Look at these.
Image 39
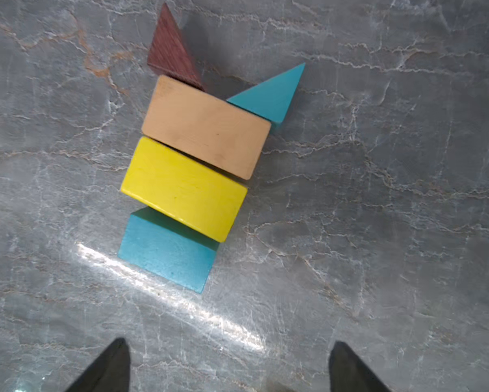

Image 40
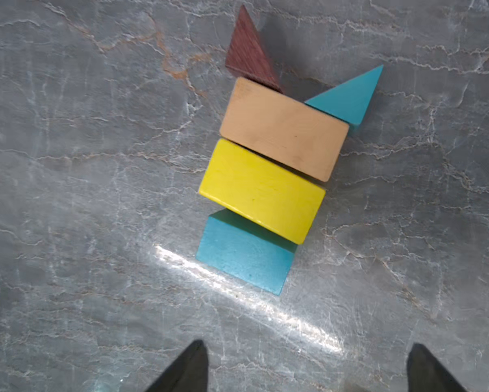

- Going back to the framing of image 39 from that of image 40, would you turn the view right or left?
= right
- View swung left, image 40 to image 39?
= no
